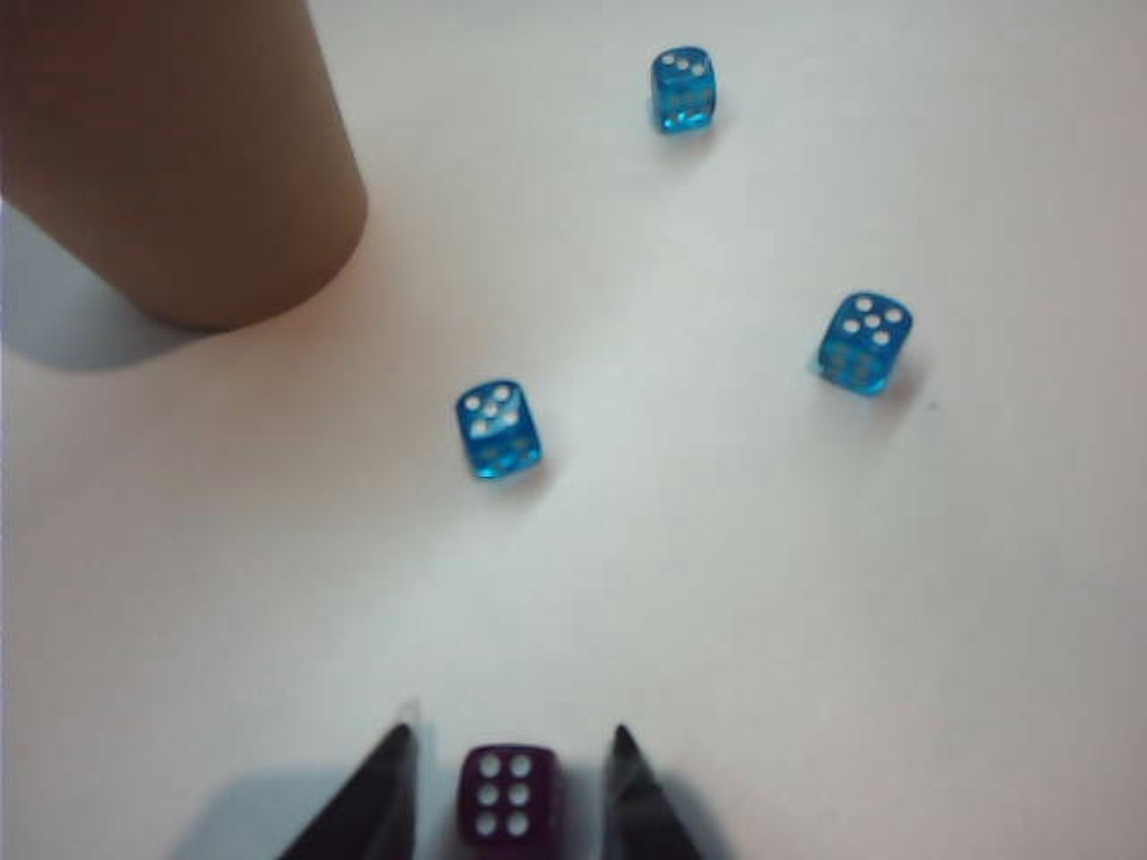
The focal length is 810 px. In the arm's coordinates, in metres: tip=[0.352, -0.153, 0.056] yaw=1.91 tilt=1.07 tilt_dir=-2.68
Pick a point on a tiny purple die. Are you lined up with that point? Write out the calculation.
Tiny purple die: pixel (511, 780)
Spot straight below the gripper: (536, 776)
Offset right in the picture ≈ -0.003 m
Offset up in the picture ≈ -0.001 m
Picture right, in the arm's axes = (cos(yaw), sin(yaw)) = (cos(1.91), sin(1.91)) = (-0.333, 0.943)
Picture up, in the arm's axes = (-sin(yaw), cos(yaw)) = (-0.943, -0.333)
Move = offset right * picture right + offset up * picture up = -0.003 * (-0.333, 0.943) + (-0.001) * (-0.943, -0.333) = (0.002, -0.002) m
Goal = tip + move = (0.352, -0.153) + (0.002, -0.002) = (0.354, -0.155) m
Distance to move = sqrt(0.002^2 + (-0.002)^2) = 0.003 m
Lined up (within 0.02 m)? 0.003 < 0.02, so yes
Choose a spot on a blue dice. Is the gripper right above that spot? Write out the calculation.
Blue dice: pixel (870, 326)
Spot straight below the gripper: (536, 776)
Offset right in the picture ≈ 0.052 m
Offset up in the picture ≈ 0.066 m
Picture right, in the arm's axes = (cos(yaw), sin(yaw)) = (cos(1.91), sin(1.91)) = (-0.333, 0.943)
Picture up, in the arm's axes = (-sin(yaw), cos(yaw)) = (-0.943, -0.333)
Move = offset right * picture right + offset up * picture up = 0.052 * (-0.333, 0.943) + 0.066 * (-0.943, -0.333) = (-0.080, 0.027) m
Goal = tip + move = (0.352, -0.153) + (-0.080, 0.027) = (0.272, -0.126) m
Distance to move = sqrt((-0.080)^2 + 0.027^2) = 0.084 m
Lined up (within 0.02 m)? 0.084 >= 0.02, so no
